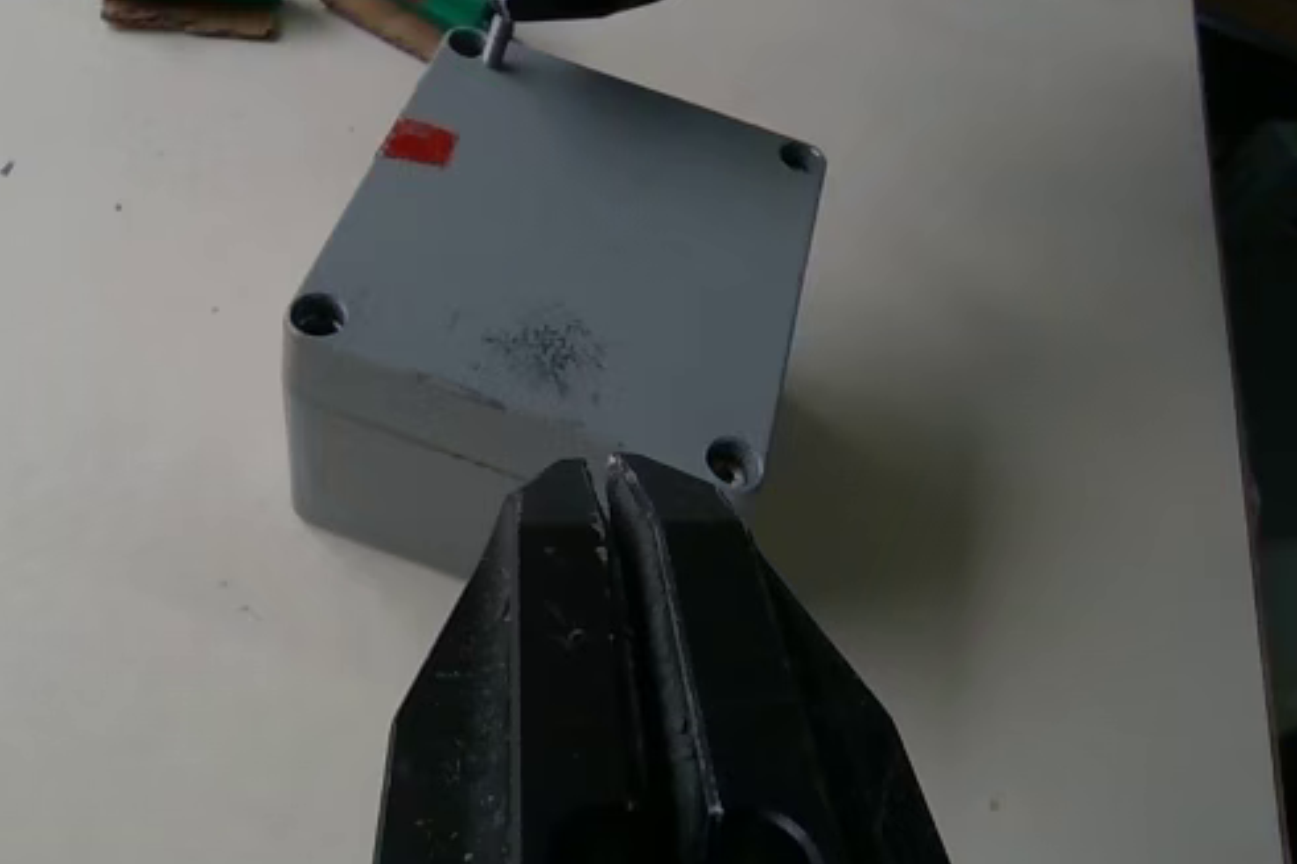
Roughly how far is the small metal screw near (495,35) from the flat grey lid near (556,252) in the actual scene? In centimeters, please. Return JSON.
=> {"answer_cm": 4.4}
